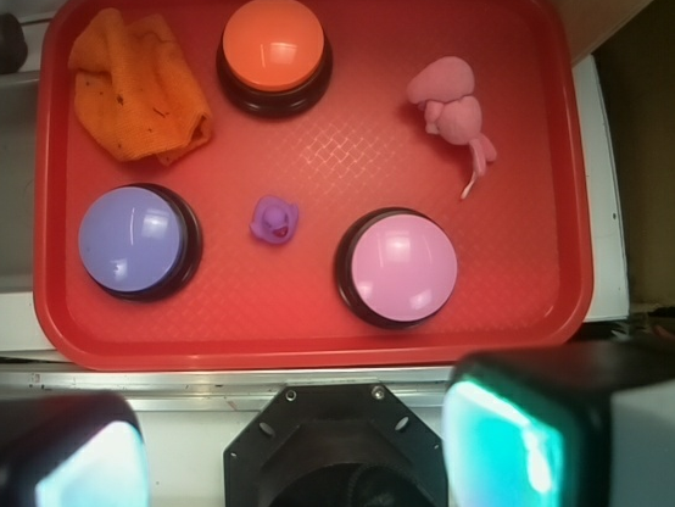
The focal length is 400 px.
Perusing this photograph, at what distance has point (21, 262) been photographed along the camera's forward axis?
0.28 m

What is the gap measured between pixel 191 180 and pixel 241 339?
4.93 inches

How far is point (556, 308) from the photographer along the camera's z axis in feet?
1.04

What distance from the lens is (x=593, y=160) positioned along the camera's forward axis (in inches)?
13.34

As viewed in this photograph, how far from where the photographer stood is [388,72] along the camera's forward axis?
32.4 centimetres

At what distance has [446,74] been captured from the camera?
28.7cm

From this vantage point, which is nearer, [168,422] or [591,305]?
[168,422]

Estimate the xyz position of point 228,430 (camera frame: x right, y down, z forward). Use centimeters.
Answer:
(-7.9, 12.9, 28.0)

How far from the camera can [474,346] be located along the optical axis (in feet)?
0.99

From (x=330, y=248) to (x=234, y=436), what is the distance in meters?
0.16

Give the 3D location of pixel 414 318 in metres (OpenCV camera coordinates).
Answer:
(0.052, 0.044, 0.274)

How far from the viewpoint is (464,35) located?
33.6 centimetres

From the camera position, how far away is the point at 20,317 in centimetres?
27.8

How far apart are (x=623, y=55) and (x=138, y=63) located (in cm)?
38.1

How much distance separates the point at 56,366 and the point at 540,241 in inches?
15.19

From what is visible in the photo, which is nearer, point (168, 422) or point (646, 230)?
point (168, 422)

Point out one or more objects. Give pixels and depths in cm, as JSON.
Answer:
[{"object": "crumpled orange cloth", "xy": [134, 85], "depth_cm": 26.4}, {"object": "small purple rubber duck", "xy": [275, 218], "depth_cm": 27.7}, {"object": "red tray", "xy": [318, 334], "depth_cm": 29.7}, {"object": "pink button", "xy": [397, 267], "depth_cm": 27.3}, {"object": "lavender-blue button", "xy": [134, 241], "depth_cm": 25.8}, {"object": "orange button", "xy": [275, 50], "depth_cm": 27.8}]
